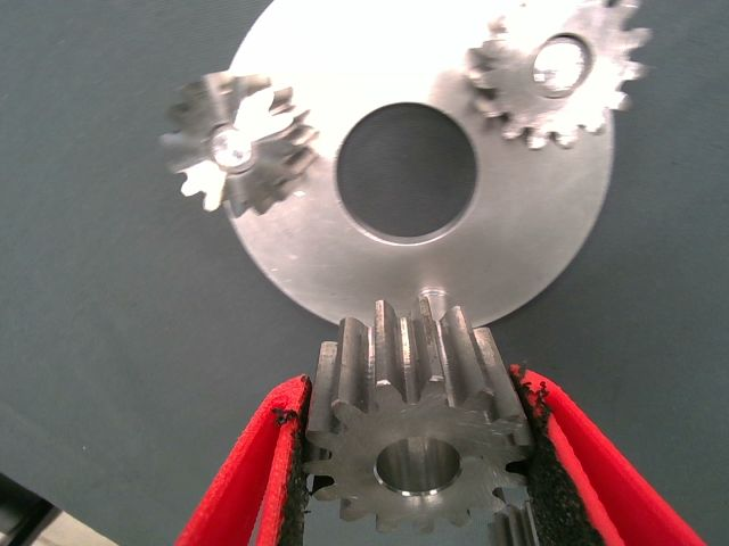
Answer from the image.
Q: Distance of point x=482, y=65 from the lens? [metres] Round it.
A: 0.12
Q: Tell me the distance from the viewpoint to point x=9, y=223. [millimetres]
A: 189
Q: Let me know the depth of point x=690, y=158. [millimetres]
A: 153
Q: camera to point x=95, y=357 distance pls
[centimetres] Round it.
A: 22
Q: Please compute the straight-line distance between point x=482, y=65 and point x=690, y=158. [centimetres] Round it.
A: 9
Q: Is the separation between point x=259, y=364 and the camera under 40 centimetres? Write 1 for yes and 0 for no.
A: 1
